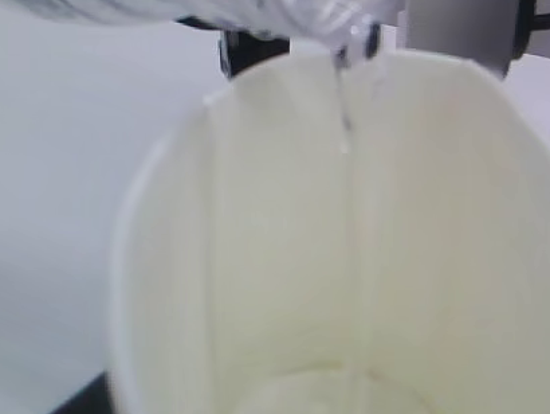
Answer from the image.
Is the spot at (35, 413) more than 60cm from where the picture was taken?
no
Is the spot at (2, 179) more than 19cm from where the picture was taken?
yes
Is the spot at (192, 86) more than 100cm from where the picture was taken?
no
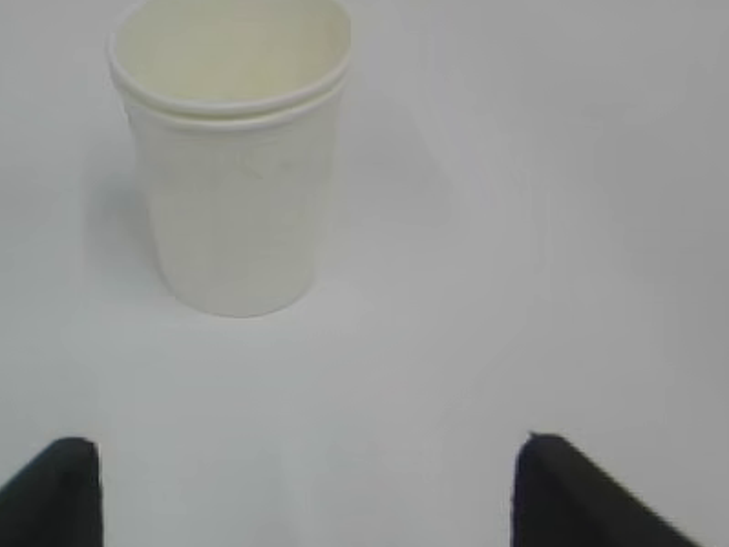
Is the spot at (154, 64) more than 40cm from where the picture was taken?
no
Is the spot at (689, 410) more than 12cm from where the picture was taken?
yes
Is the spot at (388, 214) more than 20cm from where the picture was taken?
yes
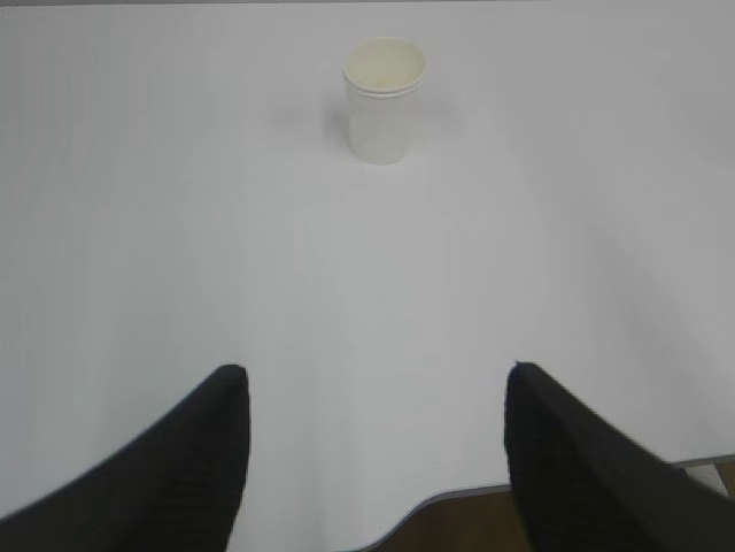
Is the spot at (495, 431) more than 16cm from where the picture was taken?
yes
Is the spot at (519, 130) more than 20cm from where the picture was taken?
yes
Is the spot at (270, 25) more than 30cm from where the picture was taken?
yes
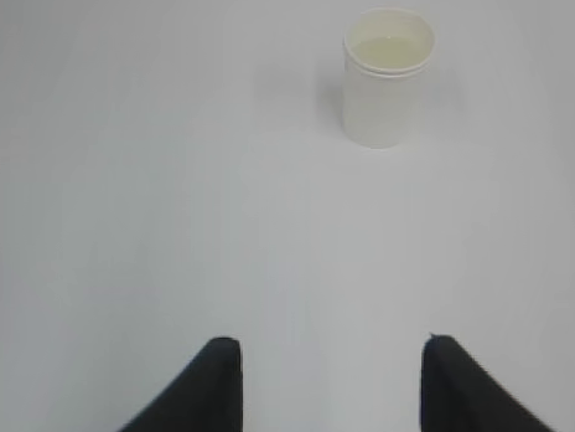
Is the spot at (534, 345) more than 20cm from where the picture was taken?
yes
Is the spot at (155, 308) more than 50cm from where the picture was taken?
no
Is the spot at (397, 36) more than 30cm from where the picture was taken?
yes
